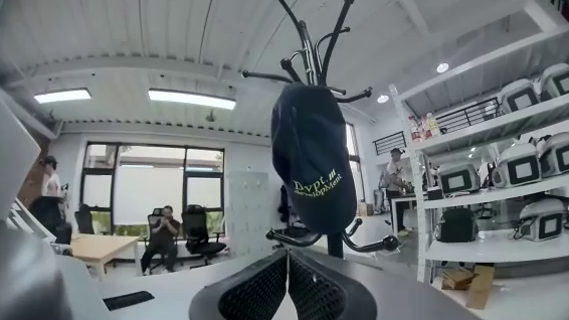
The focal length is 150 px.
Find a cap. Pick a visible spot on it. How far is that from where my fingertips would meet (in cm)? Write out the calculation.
Where the fingertips would meet: at (277, 248), depth ≈ 10.7 cm
Cap: at (311, 159), depth ≈ 20.6 cm
Ahead = object depth - fingertip depth = 20.6 - 10.7 = 9.9 cm
Right of the fingertips ≈ 4.0 cm
Down from the fingertips ≈ -7.8 cm
Total distance = sqrt(ahead^2 + right^2 + down^2) = sqrt(9.9^2 + 4.0^2 + (-7.8)^2) = 13.2 cm
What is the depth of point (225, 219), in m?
3.358
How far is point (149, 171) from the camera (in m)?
2.701
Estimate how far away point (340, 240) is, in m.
0.277
